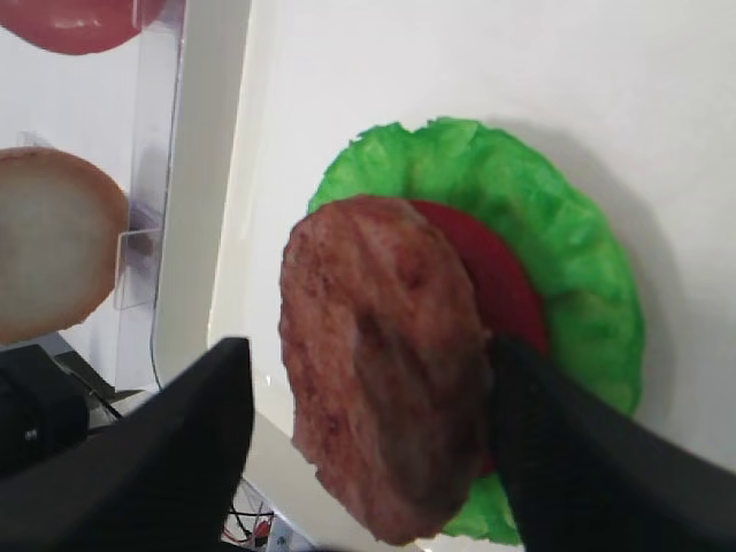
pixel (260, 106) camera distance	23.5 cm
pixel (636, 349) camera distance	12.9 cm
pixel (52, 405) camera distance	41.2 cm
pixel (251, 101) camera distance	23.9 cm
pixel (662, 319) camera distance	14.6 cm
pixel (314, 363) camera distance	13.5 cm
